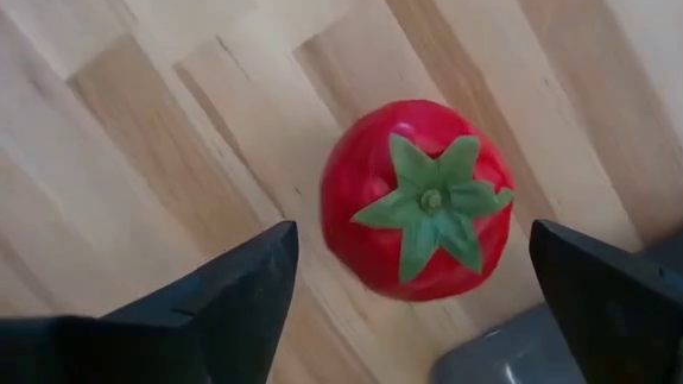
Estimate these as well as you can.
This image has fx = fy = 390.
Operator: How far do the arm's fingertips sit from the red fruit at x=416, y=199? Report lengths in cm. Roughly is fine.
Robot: Around 1 cm, I'd say.
